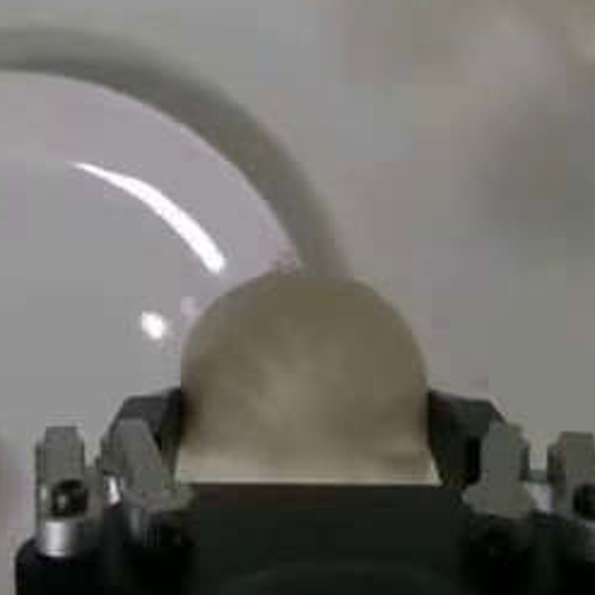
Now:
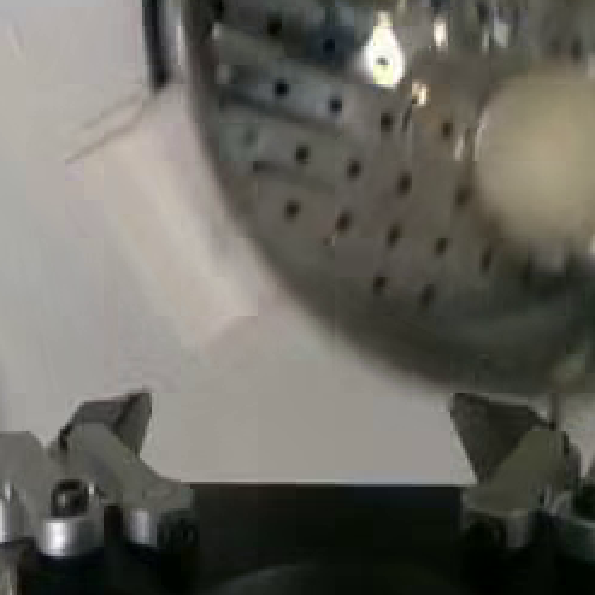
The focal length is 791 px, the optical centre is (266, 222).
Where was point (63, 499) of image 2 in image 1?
on the gripper
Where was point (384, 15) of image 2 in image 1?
out of view
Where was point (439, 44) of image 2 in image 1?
out of view
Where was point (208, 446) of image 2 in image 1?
[556, 307]
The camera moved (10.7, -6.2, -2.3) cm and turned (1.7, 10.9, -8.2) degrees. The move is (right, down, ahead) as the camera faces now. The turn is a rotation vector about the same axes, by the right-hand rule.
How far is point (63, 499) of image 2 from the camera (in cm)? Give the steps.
In image 1: it moves with the camera, so can't triangulate
Depth by eye ~ 14.8 cm
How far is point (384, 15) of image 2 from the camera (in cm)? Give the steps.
In image 1: out of view, so can't triangulate
Depth by eye ~ 33.3 cm
